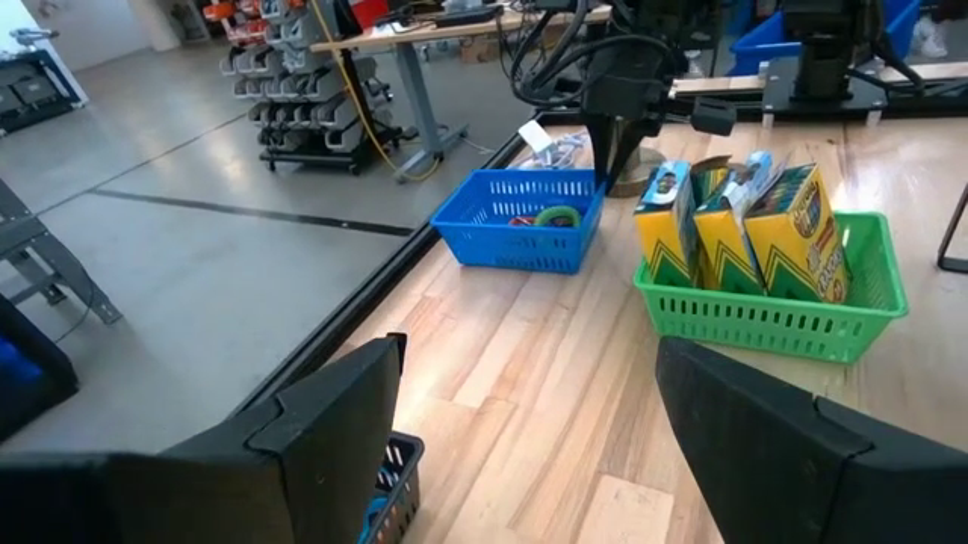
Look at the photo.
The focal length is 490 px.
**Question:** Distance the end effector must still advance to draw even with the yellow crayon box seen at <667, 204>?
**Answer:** 226 millimeters

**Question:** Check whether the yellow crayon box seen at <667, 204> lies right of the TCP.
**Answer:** yes

